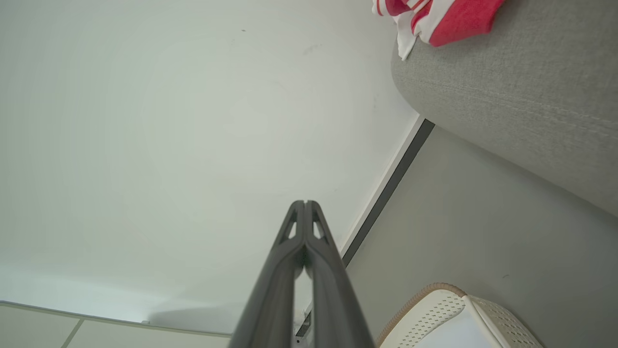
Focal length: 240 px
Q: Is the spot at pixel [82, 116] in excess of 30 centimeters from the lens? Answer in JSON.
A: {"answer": true}
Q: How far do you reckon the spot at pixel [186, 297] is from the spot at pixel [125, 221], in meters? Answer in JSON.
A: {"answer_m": 0.427}
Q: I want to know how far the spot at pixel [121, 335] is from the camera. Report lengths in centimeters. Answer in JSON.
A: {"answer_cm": 80.0}
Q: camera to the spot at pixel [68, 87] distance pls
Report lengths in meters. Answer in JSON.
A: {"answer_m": 0.552}
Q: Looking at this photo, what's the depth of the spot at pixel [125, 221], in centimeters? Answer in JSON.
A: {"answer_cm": 76.5}
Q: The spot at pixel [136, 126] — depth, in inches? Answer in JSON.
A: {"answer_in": 24.5}
